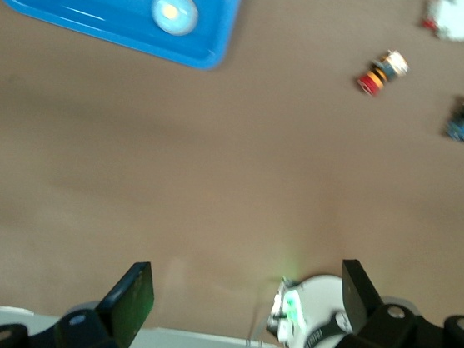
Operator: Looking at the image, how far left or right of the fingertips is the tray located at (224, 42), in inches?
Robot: 2.2in to the left, more or less.
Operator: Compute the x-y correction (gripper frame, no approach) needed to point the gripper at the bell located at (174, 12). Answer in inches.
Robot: It's 4.9in to the left and 8.8in up.
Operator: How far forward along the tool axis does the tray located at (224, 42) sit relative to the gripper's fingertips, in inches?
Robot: Around 14.4in forward.
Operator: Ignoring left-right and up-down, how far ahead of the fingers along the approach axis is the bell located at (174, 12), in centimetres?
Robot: 33.6cm.
